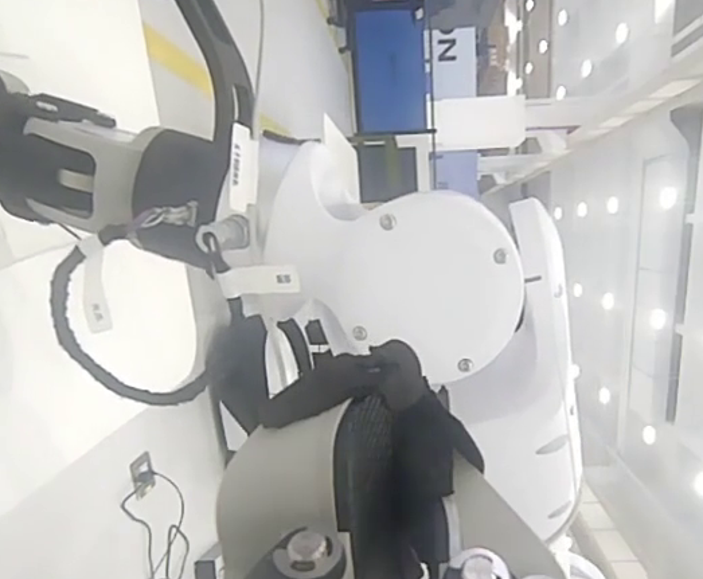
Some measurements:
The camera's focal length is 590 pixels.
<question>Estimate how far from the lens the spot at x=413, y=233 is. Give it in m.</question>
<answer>0.24 metres</answer>
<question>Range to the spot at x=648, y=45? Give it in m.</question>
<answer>6.09 metres</answer>
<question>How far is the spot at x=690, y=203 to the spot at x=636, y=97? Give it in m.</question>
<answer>1.15 metres</answer>
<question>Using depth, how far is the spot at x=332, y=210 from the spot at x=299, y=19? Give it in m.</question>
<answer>4.41 metres</answer>
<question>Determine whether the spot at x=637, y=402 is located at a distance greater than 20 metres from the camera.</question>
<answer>nope</answer>
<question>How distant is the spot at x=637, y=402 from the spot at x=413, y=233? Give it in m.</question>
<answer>6.87 metres</answer>
